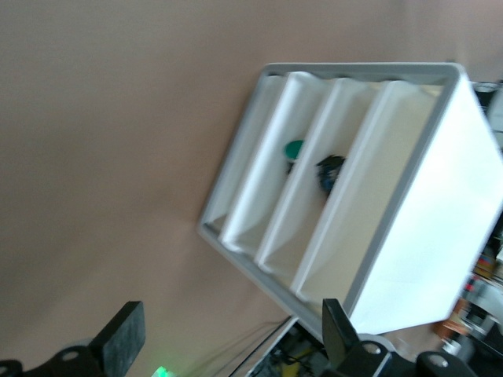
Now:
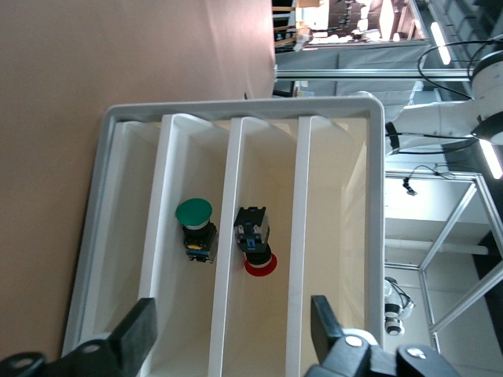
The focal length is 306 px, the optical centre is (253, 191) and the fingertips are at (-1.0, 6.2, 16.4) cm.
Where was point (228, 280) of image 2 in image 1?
[291, 195]
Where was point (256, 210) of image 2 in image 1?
[339, 159]
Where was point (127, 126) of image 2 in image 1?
[271, 79]
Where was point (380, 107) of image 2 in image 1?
[458, 76]
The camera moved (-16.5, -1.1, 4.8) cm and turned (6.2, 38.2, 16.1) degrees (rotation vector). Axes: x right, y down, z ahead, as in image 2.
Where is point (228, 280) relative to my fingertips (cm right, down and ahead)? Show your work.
Same point in image 1: (291, 195)
Lens distortion: small
With the camera's turn undone = (291, 195) rotated by (-6.2, -38.2, -16.1) degrees = (76, 253)
Parallax in x = 76 - 228 = -152 px
Pixels from centre = 76 - 253 = -177 px
Depth = (focal length * move right - pixels from centre * move ahead) / parallax = (306 * (-16.5) - (-177) * 4.8) / (-152) = (-5049 - (-849.6)) / (-152) = -4199.4 / (-152) = 27.6 cm
Right of the camera = (x - centre x) * depth / focal length = (228 - 253) * 27.6 / 306 = -2.3 cm
Down from the camera = (y - centre y) * depth / focal length = (280 - 191) * 27.6 / 306 = 8.0 cm
Offset = (right, down, depth) - fingertips = (-2.3, 8.0, 27.6) - (-1.0, 6.2, 16.4) = (-1.3, 1.8, 11.2) cm
Would closing now pinch that exact spot? no
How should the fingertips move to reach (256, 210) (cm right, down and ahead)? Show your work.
Same point in image 1: (339, 159)
Lens distortion: small
With the camera's turn undone = (339, 159) rotated by (-6.2, -38.2, -16.1) degrees = (121, 199)
Parallax in x = 121 - 256 = -135 px
Pixels from centre = 121 - 253 = -132 px
Depth = (focal length * move right - pixels from centre * move ahead) / parallax = (306 * (-16.5) - (-132) * 4.8) / (-135) = (-5049 - (-633.6)) / (-135) = -4415.4 / (-135) = 32.7 cm
Right of the camera = (x - centre x) * depth / focal length = (256 - 253) * 32.7 / 306 = 0.3 cm
Down from the camera = (y - centre y) * depth / focal length = (210 - 191) * 32.7 / 306 = 2.0 cm
Offset = (right, down, depth) - fingertips = (0.3, 2.0, 32.7) - (-1.0, 6.2, 16.4) = (1.3, -4.2, 16.3) cm
Would closing now pinch that exact spot? no
